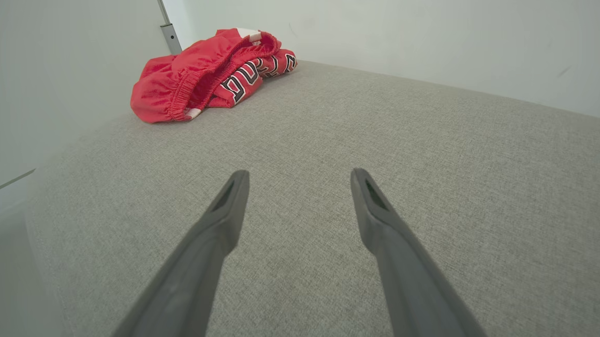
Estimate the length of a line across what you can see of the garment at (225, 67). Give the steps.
True span ≈ 23.0 cm
Edges: (132, 109), (280, 44)
Span in pixels = sqrt((280 - 132)^2 + (109 - 44)^2) = 162 px
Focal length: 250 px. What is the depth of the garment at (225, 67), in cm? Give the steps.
Distance from the camera = focal length * true span / span in pixels = 250 * 23.0 / 162 = 35.5 cm
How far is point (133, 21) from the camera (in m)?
0.846
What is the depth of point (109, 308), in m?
0.161
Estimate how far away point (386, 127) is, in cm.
25.2
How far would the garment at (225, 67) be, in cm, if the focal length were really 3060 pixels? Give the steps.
Distance from the camera = focal length * true span / span in pixels = 3060 * 23.0 / 162 = 434.4 cm
